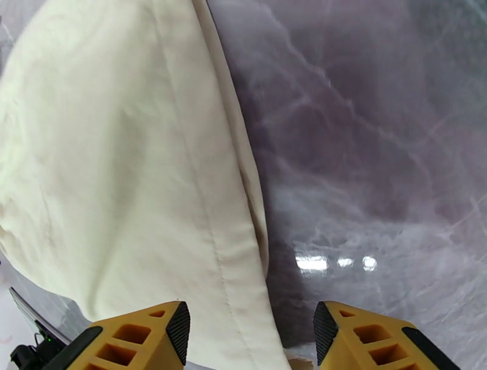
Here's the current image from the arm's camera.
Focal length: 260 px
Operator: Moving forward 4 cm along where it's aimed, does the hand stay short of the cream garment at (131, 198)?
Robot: Yep
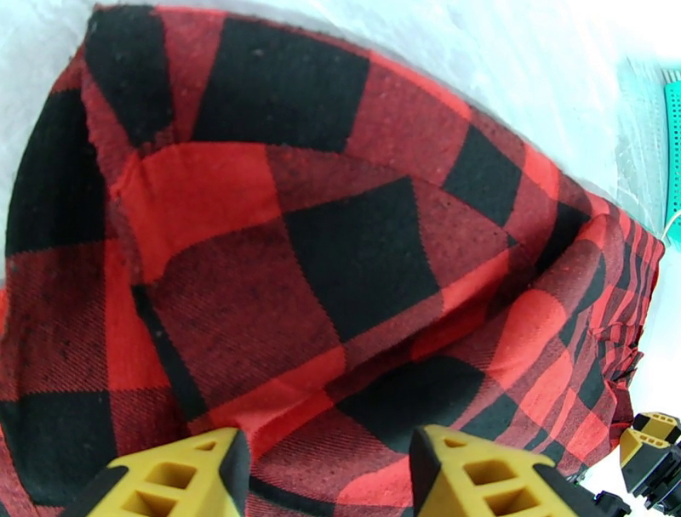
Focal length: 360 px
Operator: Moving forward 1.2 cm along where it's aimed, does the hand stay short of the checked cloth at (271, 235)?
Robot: Yep
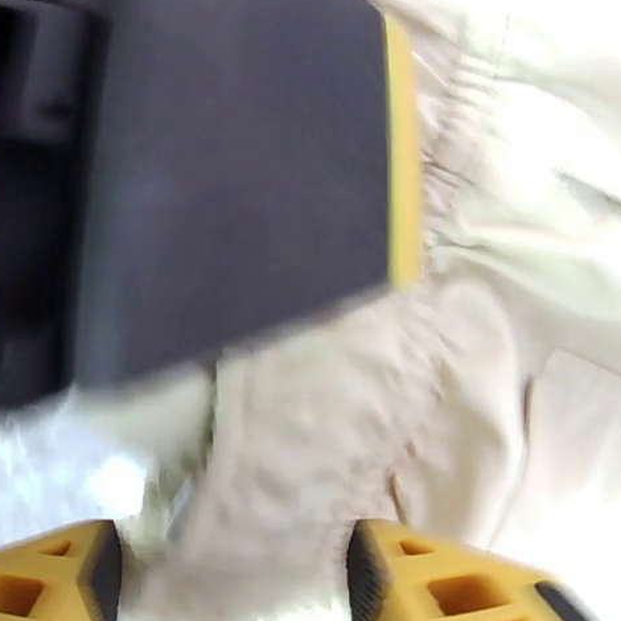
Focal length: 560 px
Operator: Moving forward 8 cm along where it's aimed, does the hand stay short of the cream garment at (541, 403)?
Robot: Nope
